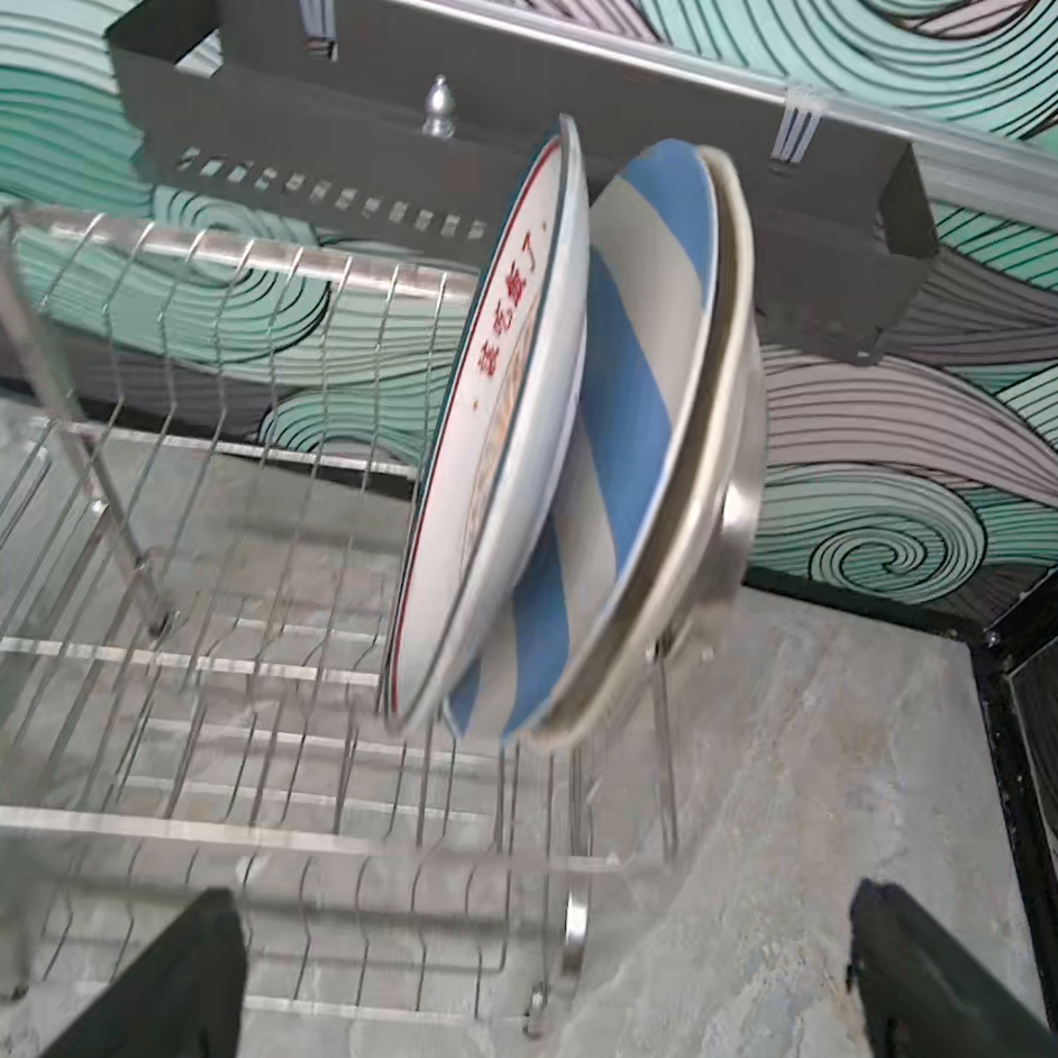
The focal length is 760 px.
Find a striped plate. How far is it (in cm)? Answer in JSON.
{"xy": [653, 217], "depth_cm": 23.1}
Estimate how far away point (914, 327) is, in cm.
54.5
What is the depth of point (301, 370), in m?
0.675
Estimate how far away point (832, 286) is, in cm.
36.2
